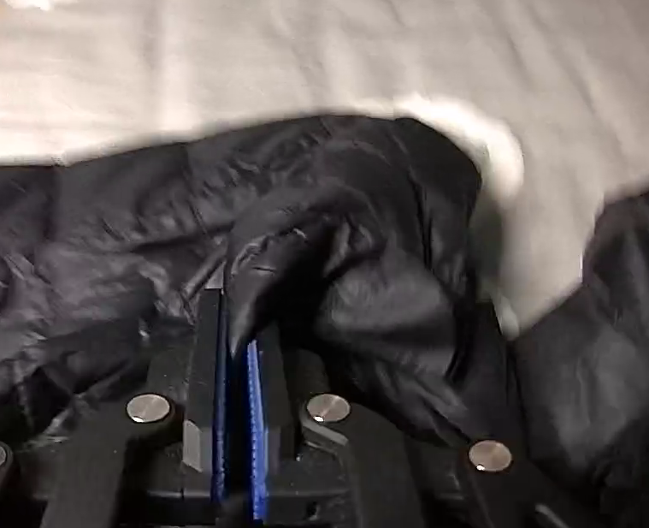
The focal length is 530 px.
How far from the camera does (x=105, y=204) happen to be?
15.1 centimetres

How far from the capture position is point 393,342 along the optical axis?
0.117m

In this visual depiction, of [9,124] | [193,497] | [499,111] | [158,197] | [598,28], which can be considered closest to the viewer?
[193,497]

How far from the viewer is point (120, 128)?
189 millimetres

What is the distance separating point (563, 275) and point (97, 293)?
15.7 cm

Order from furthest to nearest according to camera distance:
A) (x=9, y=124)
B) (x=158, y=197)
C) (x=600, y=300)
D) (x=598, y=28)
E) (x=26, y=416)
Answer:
1. (x=598, y=28)
2. (x=9, y=124)
3. (x=158, y=197)
4. (x=600, y=300)
5. (x=26, y=416)

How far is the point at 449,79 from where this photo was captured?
0.719ft

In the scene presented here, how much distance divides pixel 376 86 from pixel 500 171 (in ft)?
0.207

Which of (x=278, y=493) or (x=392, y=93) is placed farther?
(x=392, y=93)

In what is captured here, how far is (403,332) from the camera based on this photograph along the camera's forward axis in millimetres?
116

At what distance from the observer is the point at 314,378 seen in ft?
0.306

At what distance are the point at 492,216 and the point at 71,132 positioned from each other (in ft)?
0.546

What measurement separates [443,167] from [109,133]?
0.418 feet

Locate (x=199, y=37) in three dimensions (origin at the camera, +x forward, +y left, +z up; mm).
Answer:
(216, 55, 102)

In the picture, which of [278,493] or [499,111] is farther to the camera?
[499,111]

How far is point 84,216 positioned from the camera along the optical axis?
148mm

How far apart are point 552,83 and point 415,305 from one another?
167 millimetres

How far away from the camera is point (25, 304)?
5.03 inches

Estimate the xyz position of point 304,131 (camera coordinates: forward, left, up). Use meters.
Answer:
(0.175, 0.006, 0.045)

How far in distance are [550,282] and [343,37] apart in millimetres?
140

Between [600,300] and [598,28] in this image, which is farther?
[598,28]

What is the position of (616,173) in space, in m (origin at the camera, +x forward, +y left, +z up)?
(0.204, -0.130, 0.033)

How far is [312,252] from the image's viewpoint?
112mm
